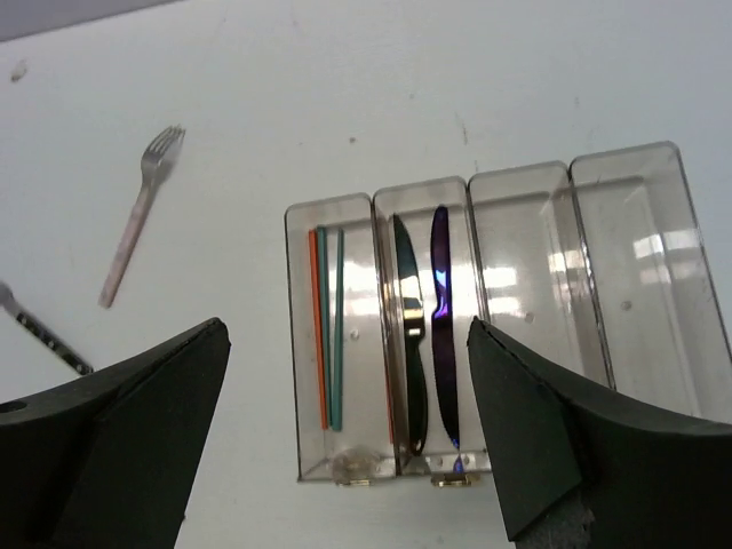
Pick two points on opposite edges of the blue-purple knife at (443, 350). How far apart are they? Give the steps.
Real size ≈ 20.2 cm
Opposite edges: (437, 208), (448, 433)
Size in the image = √((448 − 437)² + (433 − 208)²) = 225 px
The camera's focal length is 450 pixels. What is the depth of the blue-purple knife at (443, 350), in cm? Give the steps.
Distance = focal length × real size / size in the image = 450 × 20.2 / 225 = 40.4 cm
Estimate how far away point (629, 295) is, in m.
0.376
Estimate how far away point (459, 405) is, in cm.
39.0
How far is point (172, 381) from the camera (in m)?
0.108
